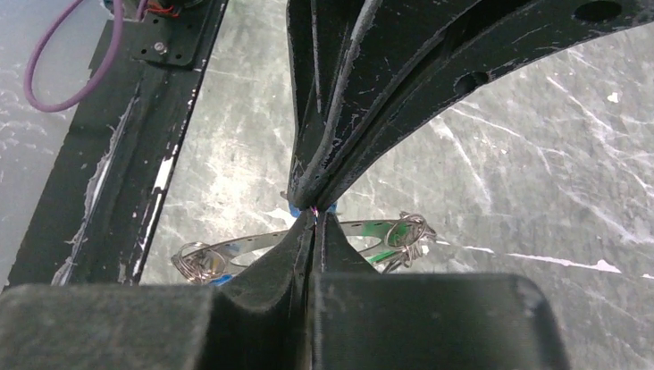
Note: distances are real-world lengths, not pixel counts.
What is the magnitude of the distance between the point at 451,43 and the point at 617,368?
14.57 inches

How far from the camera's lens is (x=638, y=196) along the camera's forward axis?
0.36m

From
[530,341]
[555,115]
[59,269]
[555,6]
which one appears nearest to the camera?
[530,341]

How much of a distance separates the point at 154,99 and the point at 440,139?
30.2 cm

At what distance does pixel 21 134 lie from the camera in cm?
40.3

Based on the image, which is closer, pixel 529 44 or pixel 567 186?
pixel 529 44

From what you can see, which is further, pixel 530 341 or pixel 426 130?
pixel 426 130

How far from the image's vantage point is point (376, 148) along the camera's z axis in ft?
0.40

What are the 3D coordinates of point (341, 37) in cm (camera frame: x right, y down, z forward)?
(0.5, -4.7, 12.3)

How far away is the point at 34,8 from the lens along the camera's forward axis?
1.470 feet

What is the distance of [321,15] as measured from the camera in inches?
4.72

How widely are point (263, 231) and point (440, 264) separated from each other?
16.7 cm

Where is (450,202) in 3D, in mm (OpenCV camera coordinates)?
(118, 17, 370)

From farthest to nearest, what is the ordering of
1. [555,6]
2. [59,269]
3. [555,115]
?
[555,115] → [59,269] → [555,6]

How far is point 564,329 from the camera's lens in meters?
0.33

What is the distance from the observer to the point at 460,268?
352mm

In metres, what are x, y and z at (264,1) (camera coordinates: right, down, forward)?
(-0.072, -0.213, 0.444)

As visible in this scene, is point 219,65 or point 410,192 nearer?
point 410,192

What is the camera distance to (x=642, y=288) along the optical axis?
0.34 m

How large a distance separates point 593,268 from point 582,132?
13.5 centimetres

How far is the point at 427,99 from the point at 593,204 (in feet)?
1.14

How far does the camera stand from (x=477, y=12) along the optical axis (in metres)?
0.08

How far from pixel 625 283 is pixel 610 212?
6.5cm
